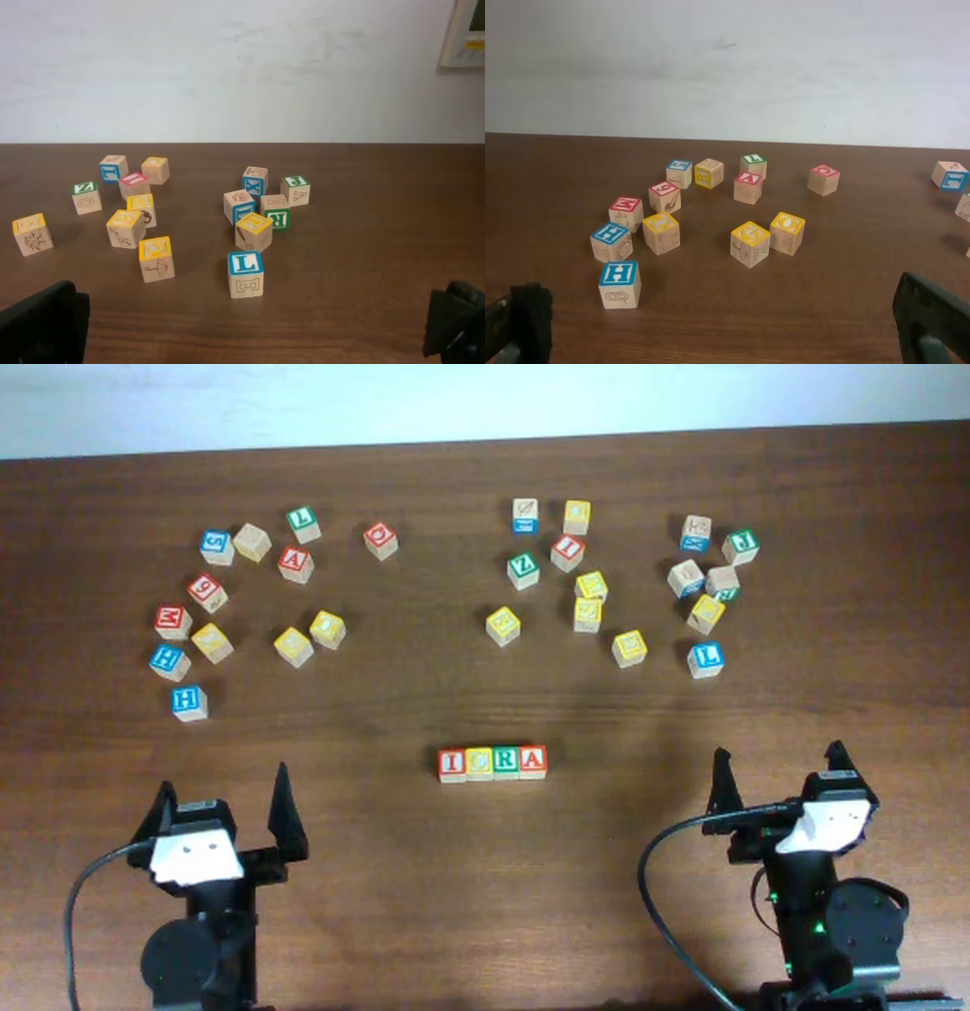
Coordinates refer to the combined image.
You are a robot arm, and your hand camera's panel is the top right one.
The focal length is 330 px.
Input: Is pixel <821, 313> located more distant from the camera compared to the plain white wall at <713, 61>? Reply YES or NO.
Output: NO.
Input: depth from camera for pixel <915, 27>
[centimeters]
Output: 52.3cm.
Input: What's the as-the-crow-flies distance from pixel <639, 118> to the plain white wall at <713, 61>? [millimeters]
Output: 179mm.
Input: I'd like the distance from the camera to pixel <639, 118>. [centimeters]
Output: 62.5cm.
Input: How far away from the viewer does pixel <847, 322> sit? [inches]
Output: 11.4in.
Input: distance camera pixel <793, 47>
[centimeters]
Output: 54.6cm.
